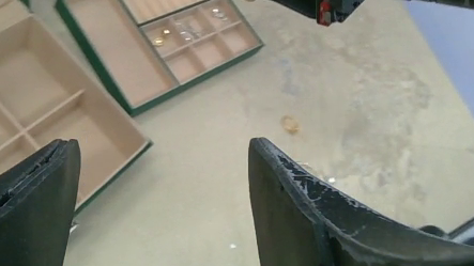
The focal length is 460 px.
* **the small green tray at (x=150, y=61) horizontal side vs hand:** Left
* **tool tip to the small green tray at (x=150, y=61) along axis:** 28.1 cm
